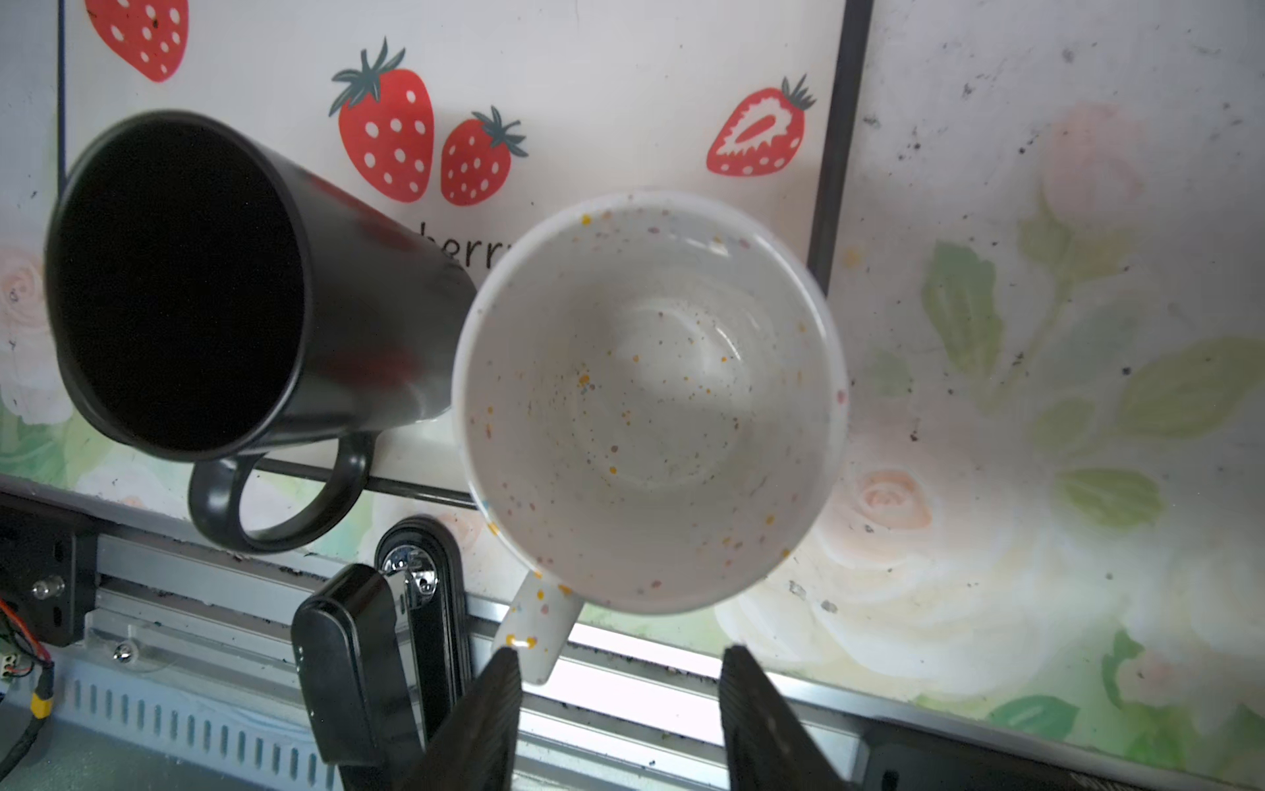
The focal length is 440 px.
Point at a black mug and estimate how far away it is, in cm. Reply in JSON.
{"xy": [179, 288], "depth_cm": 14.0}
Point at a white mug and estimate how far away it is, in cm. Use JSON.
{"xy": [644, 403], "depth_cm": 18.6}
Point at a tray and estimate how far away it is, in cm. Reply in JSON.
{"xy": [617, 84], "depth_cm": 18.5}
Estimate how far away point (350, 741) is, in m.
0.165
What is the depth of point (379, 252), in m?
0.132
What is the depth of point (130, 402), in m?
0.124
